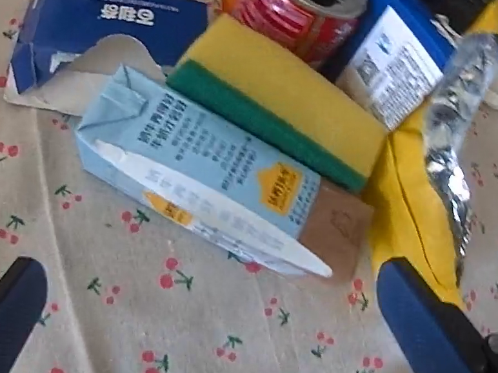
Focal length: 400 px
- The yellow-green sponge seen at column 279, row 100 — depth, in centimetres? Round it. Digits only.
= 14
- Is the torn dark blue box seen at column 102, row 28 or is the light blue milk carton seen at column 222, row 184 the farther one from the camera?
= torn dark blue box
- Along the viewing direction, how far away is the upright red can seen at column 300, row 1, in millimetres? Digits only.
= 141
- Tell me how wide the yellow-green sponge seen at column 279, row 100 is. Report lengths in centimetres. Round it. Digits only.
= 3
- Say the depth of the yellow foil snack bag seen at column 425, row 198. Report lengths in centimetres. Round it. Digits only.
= 15
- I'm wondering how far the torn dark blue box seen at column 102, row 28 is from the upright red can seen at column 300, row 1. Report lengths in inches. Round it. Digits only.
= 4
